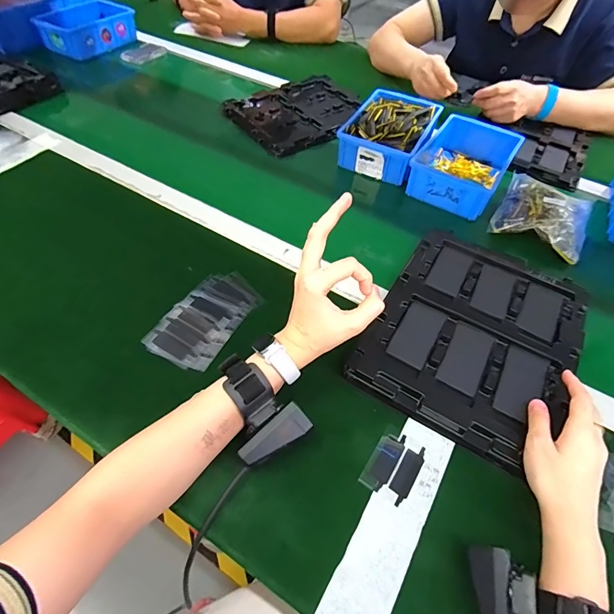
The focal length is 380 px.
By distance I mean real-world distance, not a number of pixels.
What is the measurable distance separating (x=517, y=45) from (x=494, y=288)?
731 millimetres

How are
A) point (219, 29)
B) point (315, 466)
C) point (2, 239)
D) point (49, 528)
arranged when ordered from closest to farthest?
point (49, 528)
point (315, 466)
point (2, 239)
point (219, 29)

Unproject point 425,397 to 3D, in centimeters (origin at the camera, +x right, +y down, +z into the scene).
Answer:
(12.3, 9.3, 38.8)

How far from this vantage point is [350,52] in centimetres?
100.7

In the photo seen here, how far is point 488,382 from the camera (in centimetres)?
40.3

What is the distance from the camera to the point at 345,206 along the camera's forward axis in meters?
0.35

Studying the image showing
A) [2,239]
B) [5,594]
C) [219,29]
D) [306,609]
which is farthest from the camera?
[219,29]

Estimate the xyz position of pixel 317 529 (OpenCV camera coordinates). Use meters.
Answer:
(0.009, 0.198, 0.335)

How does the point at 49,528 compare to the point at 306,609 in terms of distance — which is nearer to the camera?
the point at 49,528

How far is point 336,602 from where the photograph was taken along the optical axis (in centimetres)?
30.8

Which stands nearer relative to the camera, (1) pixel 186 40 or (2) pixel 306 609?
(2) pixel 306 609

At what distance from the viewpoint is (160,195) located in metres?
0.61

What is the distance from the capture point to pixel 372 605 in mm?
307

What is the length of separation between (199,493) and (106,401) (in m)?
0.14

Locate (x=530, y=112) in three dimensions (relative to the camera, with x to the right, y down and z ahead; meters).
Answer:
(0.465, -0.406, 0.784)

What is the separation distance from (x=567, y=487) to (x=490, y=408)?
9.1 centimetres

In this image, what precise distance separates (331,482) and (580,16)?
104.6 cm

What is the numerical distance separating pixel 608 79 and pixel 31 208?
1141mm

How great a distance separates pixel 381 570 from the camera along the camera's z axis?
0.32m

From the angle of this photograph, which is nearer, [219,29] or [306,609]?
[306,609]

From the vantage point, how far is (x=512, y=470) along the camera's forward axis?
14.11 inches

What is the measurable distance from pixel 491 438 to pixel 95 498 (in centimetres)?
35.5

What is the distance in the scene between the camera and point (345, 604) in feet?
1.01
